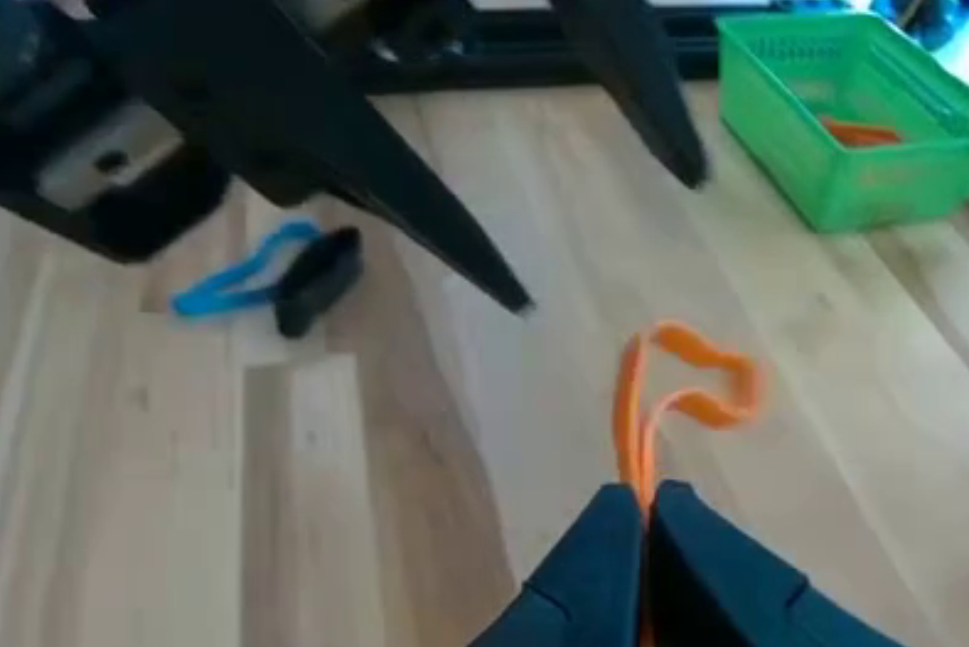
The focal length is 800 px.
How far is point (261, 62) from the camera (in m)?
0.14
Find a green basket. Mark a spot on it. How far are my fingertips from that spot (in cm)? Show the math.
Where the fingertips would meet: pixel (654, 516), depth ~ 10.9 cm
Green basket: pixel (810, 65), depth ~ 49.8 cm
Forward = object depth - fingertip depth = 49.8 - 10.9 = 38.9 cm
Right of the fingertips ~ 13.6 cm
Down from the fingertips ~ -21.6 cm
Total distance = sqrt(forward**2 + right**2 + down**2) = sqrt(38.9**2 + 13.6**2 + (-21.6)**2) = 46.5 cm
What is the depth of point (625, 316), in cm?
36.5
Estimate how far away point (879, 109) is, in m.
0.49
